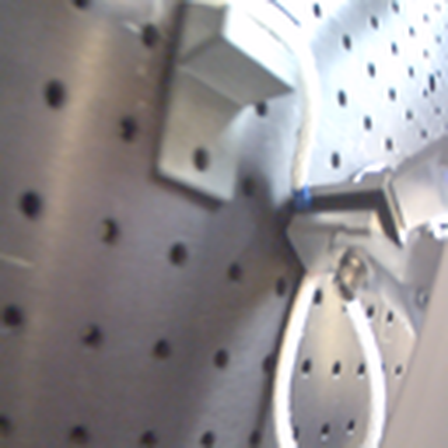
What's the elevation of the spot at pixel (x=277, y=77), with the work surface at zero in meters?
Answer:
Around 0.028 m
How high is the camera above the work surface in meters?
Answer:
Around 0.106 m
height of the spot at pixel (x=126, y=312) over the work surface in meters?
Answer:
Around 0.000 m
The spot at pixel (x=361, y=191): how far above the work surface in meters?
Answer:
Around 0.040 m
